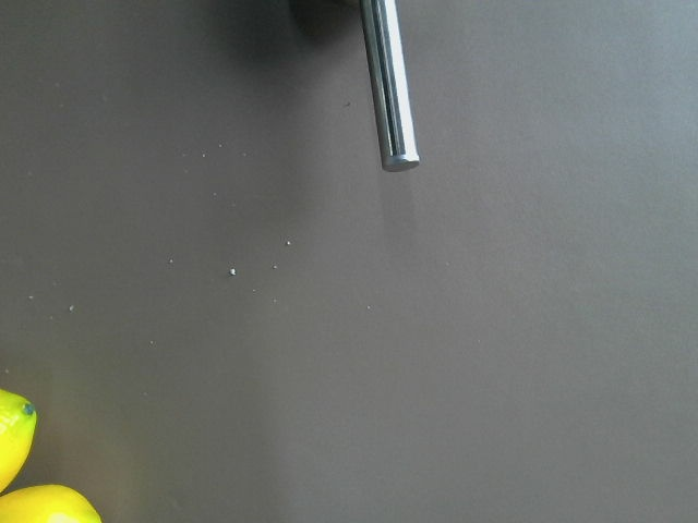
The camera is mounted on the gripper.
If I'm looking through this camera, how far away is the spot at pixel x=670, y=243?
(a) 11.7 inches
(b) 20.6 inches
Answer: a
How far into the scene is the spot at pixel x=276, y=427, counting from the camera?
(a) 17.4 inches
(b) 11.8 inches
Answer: b
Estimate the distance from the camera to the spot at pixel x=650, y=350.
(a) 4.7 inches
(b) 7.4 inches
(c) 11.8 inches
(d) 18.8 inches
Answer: c
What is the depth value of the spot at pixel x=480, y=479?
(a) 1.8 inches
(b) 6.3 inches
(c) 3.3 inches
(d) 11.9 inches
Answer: d
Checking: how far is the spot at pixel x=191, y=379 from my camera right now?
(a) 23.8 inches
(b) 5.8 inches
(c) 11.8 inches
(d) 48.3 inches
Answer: c
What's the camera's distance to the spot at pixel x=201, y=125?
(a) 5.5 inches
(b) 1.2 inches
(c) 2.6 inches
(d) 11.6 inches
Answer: d
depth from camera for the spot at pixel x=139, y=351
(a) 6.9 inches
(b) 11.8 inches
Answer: b
